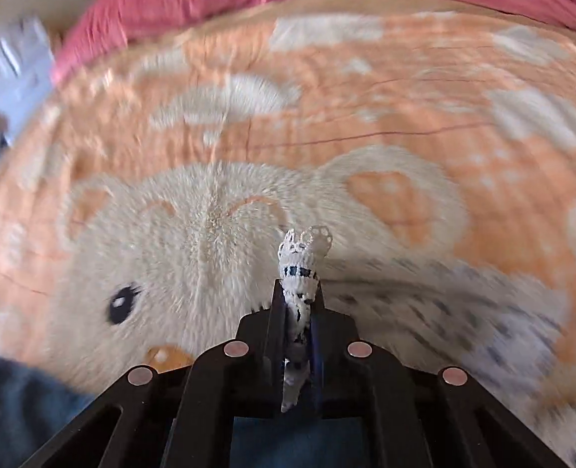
true distance pixel (533, 99) to pixel (190, 24):
25.9 inches
pixel (315, 181) range from camera:
8.5 inches
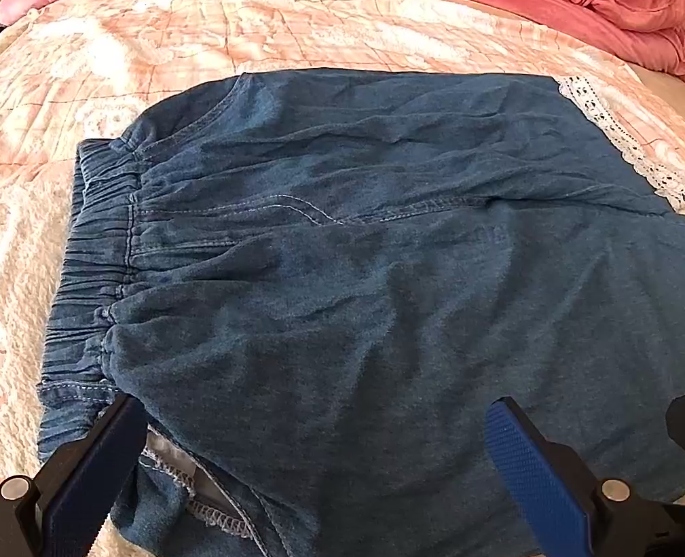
true distance pixel (289, 386) to pixel (286, 159):
5.4 inches
pixel (174, 312) range from camera:
6.2 inches
